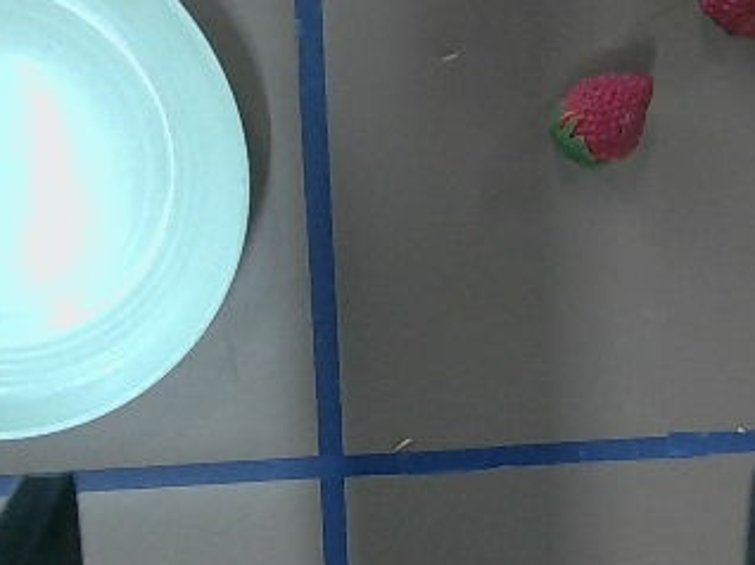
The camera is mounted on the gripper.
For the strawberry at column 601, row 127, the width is 0.03 m.
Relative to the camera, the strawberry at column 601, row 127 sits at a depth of 0.39 m.
